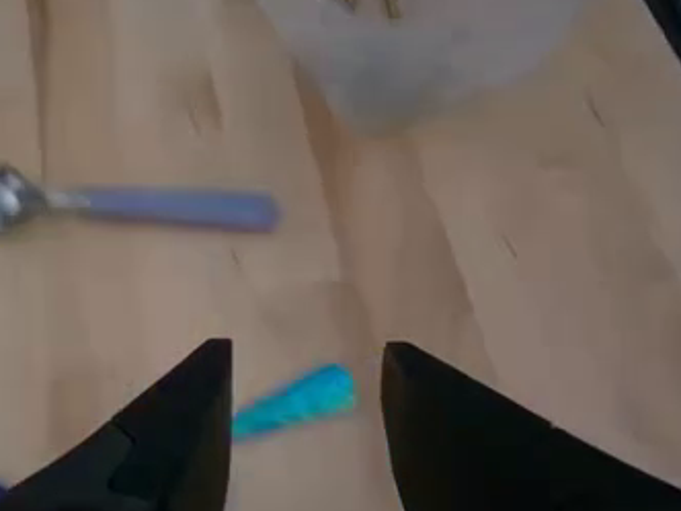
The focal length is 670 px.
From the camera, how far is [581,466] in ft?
0.225

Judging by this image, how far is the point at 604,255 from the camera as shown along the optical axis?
0.322m

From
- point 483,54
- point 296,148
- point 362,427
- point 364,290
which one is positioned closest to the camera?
point 362,427

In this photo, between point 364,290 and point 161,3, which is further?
point 161,3

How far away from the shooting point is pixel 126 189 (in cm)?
30.7

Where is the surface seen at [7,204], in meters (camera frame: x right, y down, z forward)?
(-0.160, -0.025, 0.302)

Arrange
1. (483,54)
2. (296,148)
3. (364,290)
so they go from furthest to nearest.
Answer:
(483,54) > (296,148) > (364,290)

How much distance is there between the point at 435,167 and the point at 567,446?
0.887 feet

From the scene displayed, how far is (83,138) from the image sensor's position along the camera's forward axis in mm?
326

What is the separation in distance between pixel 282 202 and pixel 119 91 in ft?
0.357

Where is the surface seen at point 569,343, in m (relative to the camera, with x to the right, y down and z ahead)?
(0.098, 0.038, 0.302)

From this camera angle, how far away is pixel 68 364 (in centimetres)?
27.7

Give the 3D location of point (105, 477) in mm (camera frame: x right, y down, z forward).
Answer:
(-22, 21, 60)

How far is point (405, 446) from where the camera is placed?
0.096 metres

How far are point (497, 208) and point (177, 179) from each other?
0.155 m

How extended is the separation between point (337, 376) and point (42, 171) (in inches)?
6.99

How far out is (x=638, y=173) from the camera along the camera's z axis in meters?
0.342

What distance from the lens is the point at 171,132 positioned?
33.2cm

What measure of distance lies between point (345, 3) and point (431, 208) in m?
0.137

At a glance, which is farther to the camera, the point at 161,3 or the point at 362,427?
the point at 161,3

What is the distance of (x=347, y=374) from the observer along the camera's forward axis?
0.286 meters

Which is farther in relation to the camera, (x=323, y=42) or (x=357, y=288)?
(x=323, y=42)

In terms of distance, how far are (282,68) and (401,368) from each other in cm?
28.5
